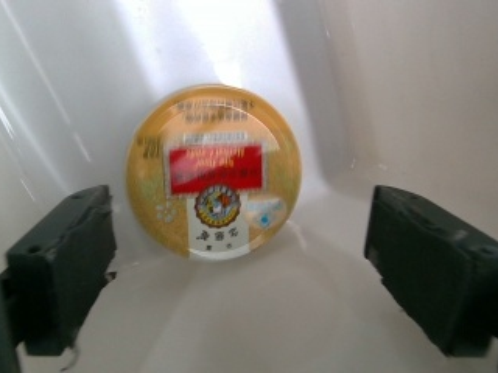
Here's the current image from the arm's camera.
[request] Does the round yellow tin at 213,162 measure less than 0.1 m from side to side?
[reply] Yes
